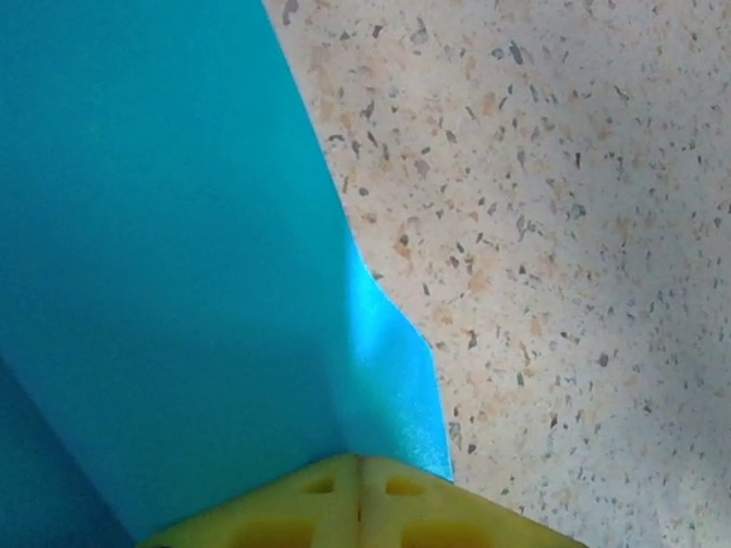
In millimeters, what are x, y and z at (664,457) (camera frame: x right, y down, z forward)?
(81, 50, 159)

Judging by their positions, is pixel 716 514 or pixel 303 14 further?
pixel 716 514

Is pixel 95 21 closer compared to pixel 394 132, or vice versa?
pixel 95 21

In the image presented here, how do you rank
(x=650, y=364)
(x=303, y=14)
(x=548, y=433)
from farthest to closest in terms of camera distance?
1. (x=650, y=364)
2. (x=548, y=433)
3. (x=303, y=14)

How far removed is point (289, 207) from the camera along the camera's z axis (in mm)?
85

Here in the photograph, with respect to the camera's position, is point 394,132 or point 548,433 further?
point 548,433

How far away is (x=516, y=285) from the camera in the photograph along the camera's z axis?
123mm

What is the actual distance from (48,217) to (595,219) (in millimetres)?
118

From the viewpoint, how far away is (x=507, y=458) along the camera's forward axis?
0.397 ft

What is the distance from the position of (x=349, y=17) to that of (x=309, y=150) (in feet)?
0.091

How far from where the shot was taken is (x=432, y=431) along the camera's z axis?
0.337 feet

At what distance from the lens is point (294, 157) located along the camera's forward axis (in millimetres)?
86

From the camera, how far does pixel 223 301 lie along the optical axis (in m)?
0.078

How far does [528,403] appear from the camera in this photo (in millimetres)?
125

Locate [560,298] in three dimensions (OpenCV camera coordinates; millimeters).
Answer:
(44, 6, 132)

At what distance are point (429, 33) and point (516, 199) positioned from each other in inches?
1.50

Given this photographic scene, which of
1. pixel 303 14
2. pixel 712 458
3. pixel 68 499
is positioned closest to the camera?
pixel 68 499

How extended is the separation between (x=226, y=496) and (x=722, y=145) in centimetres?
17.9

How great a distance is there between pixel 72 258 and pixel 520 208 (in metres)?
0.089

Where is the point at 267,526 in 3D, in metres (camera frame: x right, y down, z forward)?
(-0.012, 0.031, 0.071)

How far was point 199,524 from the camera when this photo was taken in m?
0.069

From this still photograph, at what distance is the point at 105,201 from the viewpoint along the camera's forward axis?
0.230 feet
